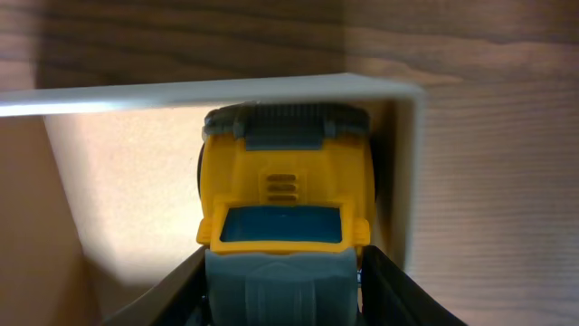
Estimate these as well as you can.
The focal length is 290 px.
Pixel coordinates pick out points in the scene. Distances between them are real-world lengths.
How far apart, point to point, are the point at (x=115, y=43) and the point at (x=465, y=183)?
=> 9.0 in
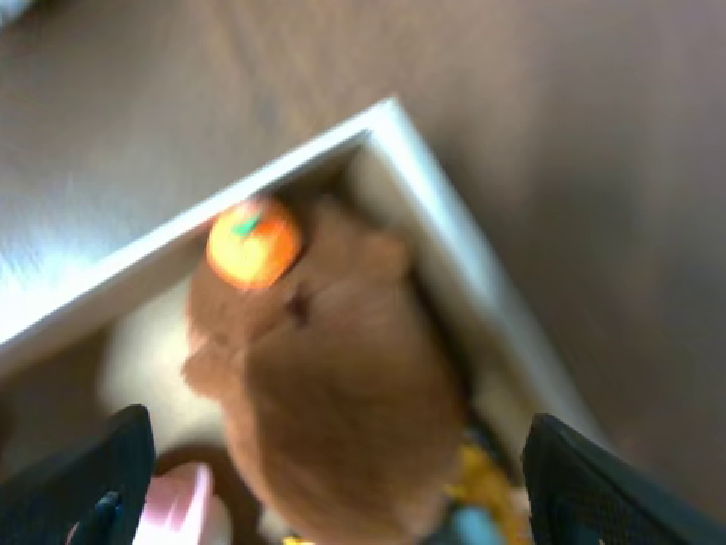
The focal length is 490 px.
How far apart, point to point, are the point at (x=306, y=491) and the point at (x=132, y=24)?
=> 8.0 in
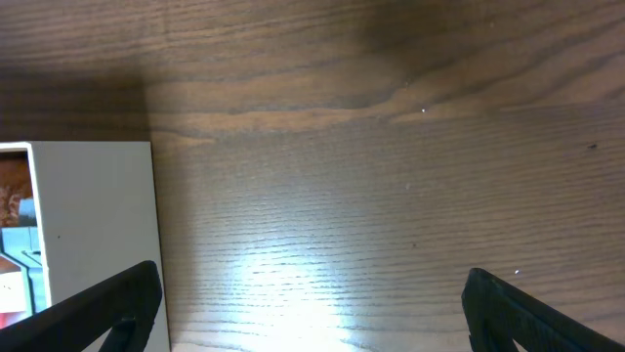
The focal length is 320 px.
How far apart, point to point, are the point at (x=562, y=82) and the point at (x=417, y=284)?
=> 6.9 in
